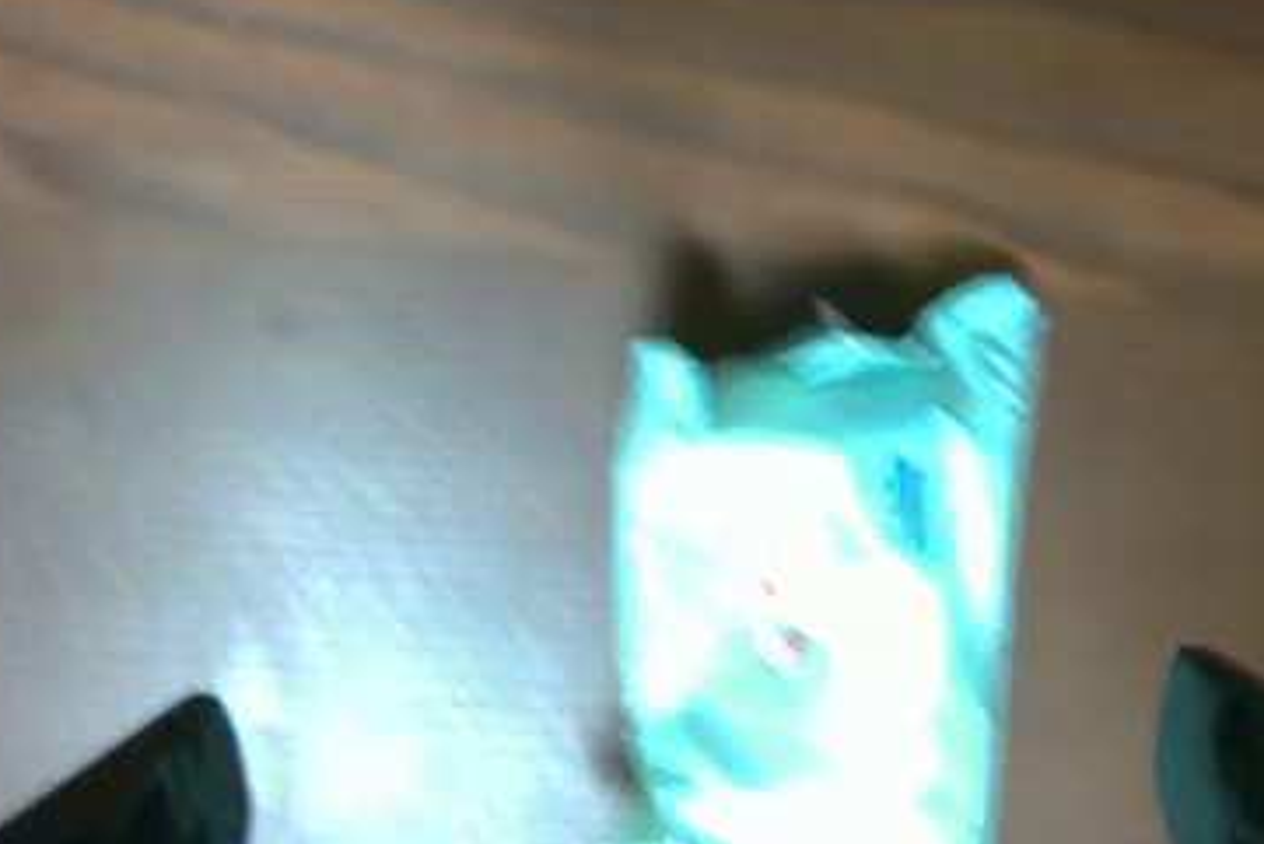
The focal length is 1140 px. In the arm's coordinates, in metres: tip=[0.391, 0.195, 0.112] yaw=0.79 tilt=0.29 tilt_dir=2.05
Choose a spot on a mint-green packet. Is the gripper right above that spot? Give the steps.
Mint-green packet: at (821, 460)
Spot straight below the gripper: (610, 437)
Offset right in the picture ≈ 0.034 m
Offset up in the picture ≈ 0.003 m
Picture right, in the arm's axes = (cos(yaw), sin(yaw)) = (cos(0.79), sin(0.79)) = (0.704, 0.710)
Picture up, in the arm's axes = (-sin(yaw), cos(yaw)) = (-0.710, 0.704)
Move = offset right × picture right + offset up × picture up = 0.034 × (0.704, 0.710) + 0.003 × (-0.710, 0.704) = (0.022, 0.026) m
New position = tip + move = (0.391, 0.195) + (0.022, 0.026) = (0.413, 0.221) m
Distance to move = √(0.022² + 0.026²) = 0.034 m
Lined up (within 0.02 m)? 0.034 ≥ 0.02, so no
